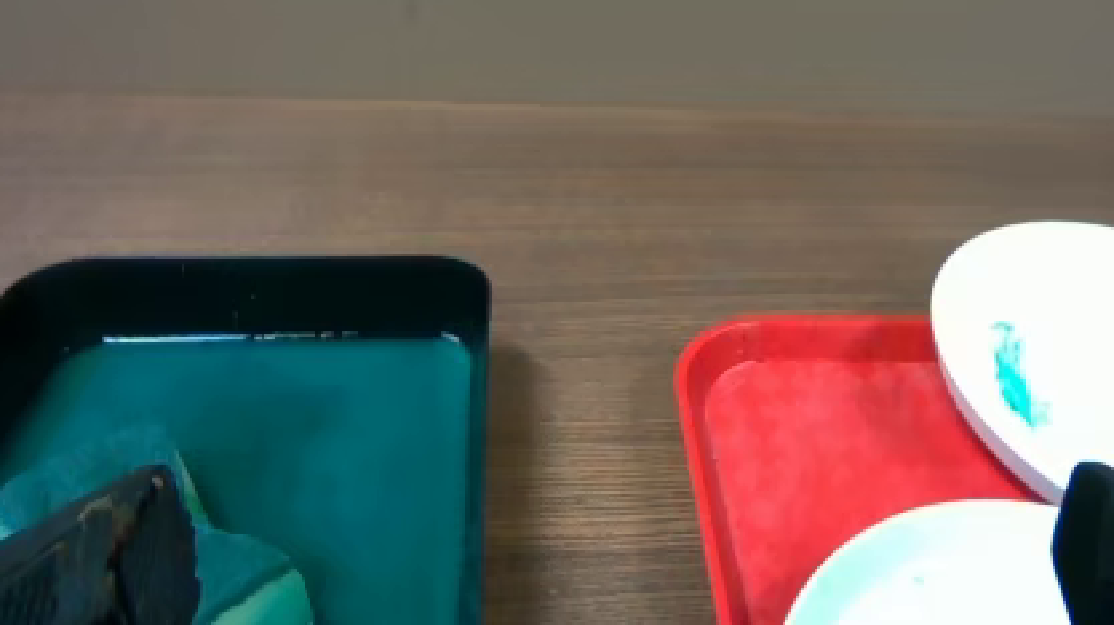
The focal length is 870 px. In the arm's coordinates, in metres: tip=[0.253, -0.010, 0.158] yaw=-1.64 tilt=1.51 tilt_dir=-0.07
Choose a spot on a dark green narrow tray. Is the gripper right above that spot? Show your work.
Dark green narrow tray: pixel (271, 353)
Where the gripper would land: below the picture
Offset right in the picture ≈ -0.136 m
Offset up in the picture ≈ 0.216 m
Picture right, in the arm's axes = (cos(yaw), sin(yaw)) = (cos(-1.64), sin(-1.64)) = (-0.069, -0.998)
Picture up, in the arm's axes = (-sin(yaw), cos(yaw)) = (0.998, -0.069)
Move = offset right * picture right + offset up * picture up = -0.136 * (-0.069, -0.998) + 0.216 * (0.998, -0.069) = (0.225, 0.121) m
New position = tip + move = (0.253, -0.010) + (0.225, 0.121) = (0.478, 0.111) m
Length of the move = sqrt(0.225^2 + 0.121^2) = 0.255 m
Lined up (within 0.02 m)? 0.255 >= 0.02, so no
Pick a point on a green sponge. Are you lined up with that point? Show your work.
Green sponge: pixel (255, 602)
Where the gripper would land: below the picture
Offset right in the picture ≈ -0.092 m
Offset up in the picture ≈ 0.087 m
Picture right, in the arm's axes = (cos(yaw), sin(yaw)) = (cos(-1.64), sin(-1.64)) = (-0.069, -0.998)
Picture up, in the arm's axes = (-sin(yaw), cos(yaw)) = (0.998, -0.069)
Move = offset right * picture right + offset up * picture up = -0.092 * (-0.069, -0.998) + 0.087 * (0.998, -0.069) = (0.093, 0.086) m
New position = tip + move = (0.253, -0.010) + (0.093, 0.086) = (0.346, 0.076) m
Length of the move = sqrt(0.093^2 + 0.086^2) = 0.127 m
Lined up (within 0.02 m)? 0.127 >= 0.02, so no
